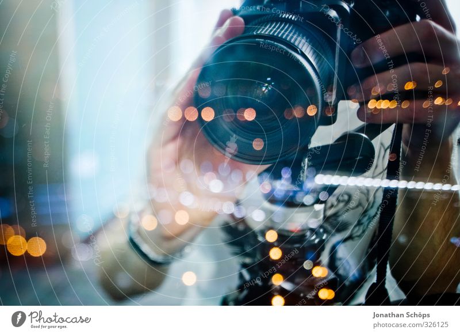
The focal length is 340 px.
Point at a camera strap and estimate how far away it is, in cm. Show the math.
Position in the image: (387, 224)
Edges: (376, 303), (397, 124)
Apparent span = √((397 − 376)² + (303 − 124)²) = 180 px
Real span ≈ 12.9 cm
Depth = focal length × real span / apparent span = 340 × 12.9 / 180 = 24.4 cm
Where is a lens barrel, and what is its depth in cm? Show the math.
Position in the image: (265, 90)
Edges: (226, 155), (307, 23)
Apparent span = √((307 − 226)² + (155 − 23)²) = 155 px
Real span ≈ 10.2 cm
Depth = focal length × real span / apparent span = 340 × 10.2 / 155 = 22.4 cm
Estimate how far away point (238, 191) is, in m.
0.23
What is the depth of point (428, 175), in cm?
24.2
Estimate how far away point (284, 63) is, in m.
0.22
